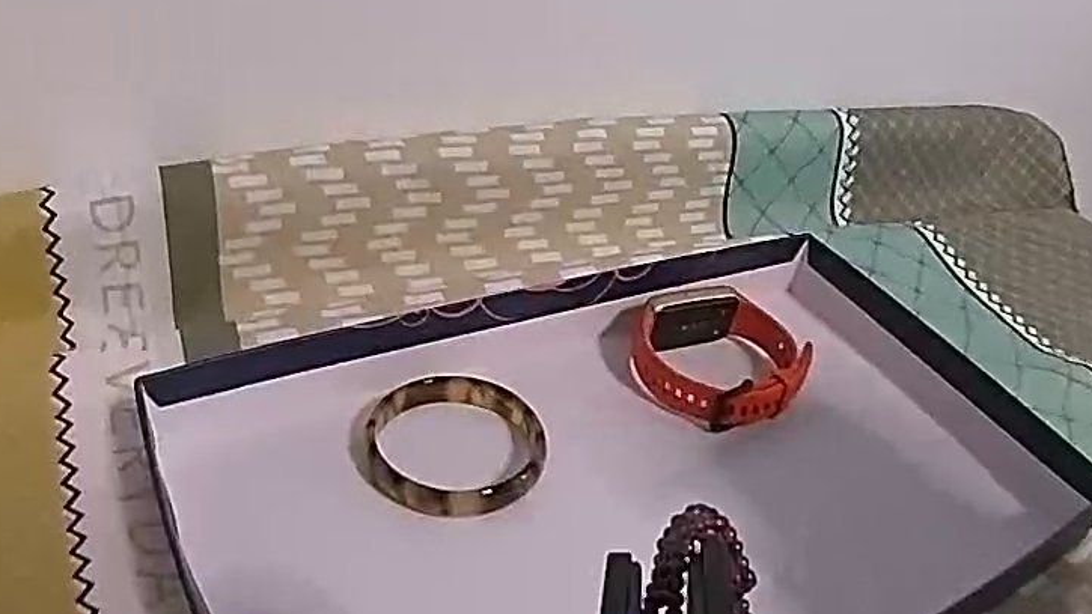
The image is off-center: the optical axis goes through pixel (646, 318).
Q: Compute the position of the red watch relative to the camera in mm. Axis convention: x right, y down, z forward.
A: 15, -13, 379
